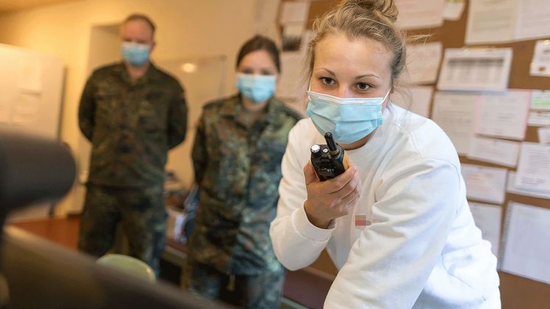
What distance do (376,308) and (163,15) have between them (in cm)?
357

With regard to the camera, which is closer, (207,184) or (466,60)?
(207,184)

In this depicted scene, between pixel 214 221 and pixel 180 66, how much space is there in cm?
223

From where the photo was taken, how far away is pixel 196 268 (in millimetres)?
1794

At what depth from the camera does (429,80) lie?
91.3 inches

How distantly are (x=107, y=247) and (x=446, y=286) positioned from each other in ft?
5.92

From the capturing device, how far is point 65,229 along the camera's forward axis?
1.41 metres

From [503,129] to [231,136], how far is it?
133 centimetres

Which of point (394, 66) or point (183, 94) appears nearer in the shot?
point (394, 66)

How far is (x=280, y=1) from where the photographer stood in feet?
9.76

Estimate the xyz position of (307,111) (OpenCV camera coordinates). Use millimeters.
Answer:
(75, -99, 962)

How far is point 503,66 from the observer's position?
2105mm

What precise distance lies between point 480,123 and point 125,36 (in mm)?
1895

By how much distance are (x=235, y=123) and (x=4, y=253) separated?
151 centimetres

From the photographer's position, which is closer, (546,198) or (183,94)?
(546,198)

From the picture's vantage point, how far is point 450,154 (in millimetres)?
784

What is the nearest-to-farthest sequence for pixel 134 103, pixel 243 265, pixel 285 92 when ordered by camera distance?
pixel 243 265 → pixel 134 103 → pixel 285 92

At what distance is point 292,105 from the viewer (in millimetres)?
2877

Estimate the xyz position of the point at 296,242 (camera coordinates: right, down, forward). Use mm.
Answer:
(47, 189, 909)

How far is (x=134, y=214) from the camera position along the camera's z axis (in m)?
2.13

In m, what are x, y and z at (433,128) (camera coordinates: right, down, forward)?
(0.31, -0.05, 0.83)

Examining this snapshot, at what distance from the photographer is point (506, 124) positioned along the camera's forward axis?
2.08 m

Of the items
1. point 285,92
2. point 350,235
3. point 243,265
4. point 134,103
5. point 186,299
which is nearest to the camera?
point 186,299
